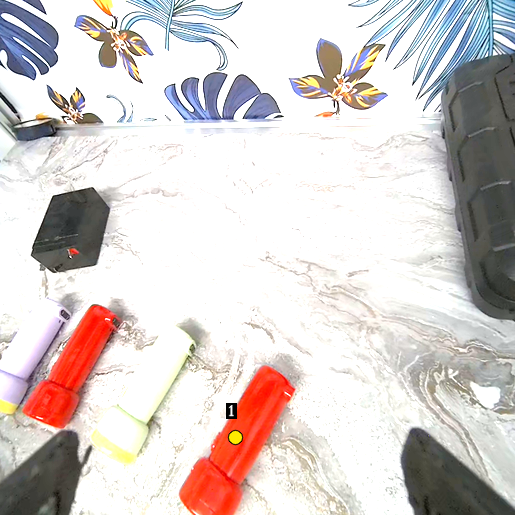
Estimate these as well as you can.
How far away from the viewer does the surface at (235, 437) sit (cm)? 27.6cm
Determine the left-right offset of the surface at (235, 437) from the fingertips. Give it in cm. left 0.8cm
